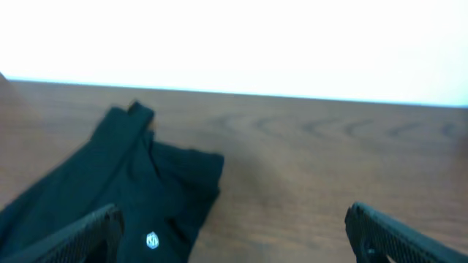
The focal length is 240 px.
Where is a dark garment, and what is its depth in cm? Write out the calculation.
Position in the image: (127, 171)
Opposite edges: (41, 179), (217, 185)
Size in pixels = √((217 − 41)² + (185 − 179)²) = 176 px
True size ≈ 30.3 cm
Depth = focal length × true size / size in pixels = 240 × 30.3 / 176 = 41.3 cm
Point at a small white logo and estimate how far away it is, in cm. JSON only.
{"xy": [151, 237], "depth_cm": 33.7}
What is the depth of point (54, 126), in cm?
48.6
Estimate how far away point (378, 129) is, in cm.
54.7
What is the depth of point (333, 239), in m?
0.384
